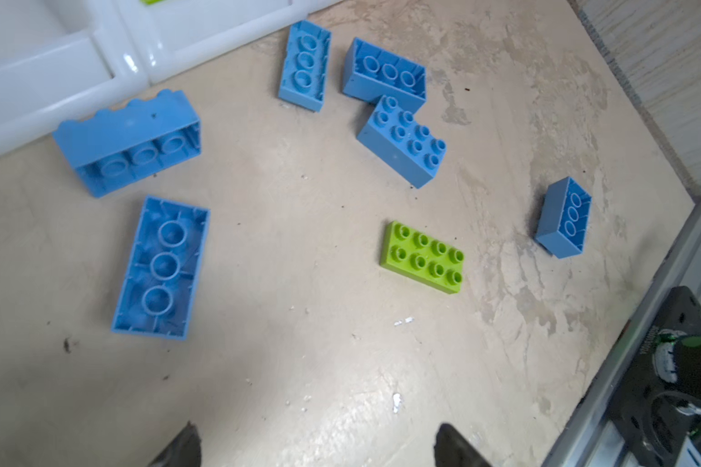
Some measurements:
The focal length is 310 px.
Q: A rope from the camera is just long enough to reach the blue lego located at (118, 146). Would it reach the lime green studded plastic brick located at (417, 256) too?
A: no
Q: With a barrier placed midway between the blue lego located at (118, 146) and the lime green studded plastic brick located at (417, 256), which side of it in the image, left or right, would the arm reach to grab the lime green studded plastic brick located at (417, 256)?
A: right
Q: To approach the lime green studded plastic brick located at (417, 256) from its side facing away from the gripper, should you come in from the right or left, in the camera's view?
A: right
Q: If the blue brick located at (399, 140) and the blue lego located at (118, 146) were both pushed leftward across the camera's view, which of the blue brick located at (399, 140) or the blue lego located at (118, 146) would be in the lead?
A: the blue lego
